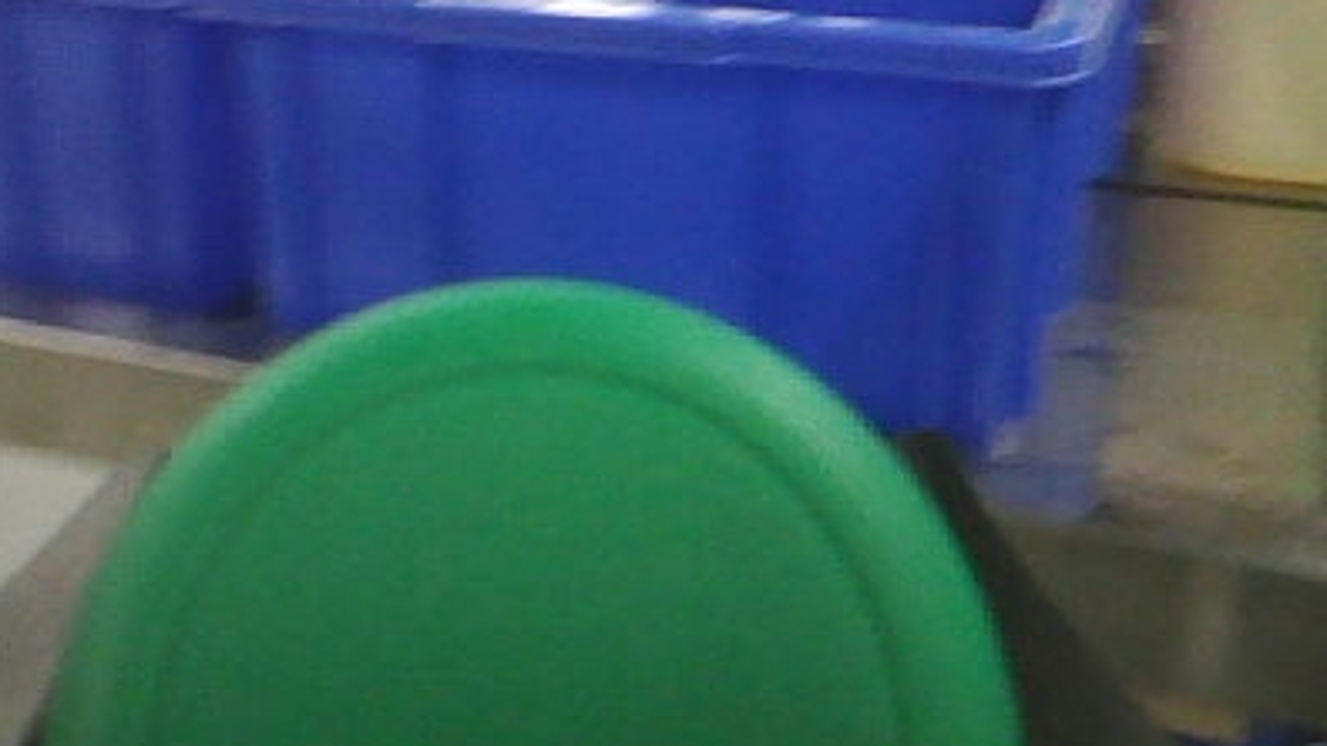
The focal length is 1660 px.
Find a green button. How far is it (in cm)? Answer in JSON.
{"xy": [525, 710], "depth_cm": 8.3}
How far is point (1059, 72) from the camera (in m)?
0.549
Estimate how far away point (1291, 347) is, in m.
0.684
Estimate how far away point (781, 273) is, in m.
0.612
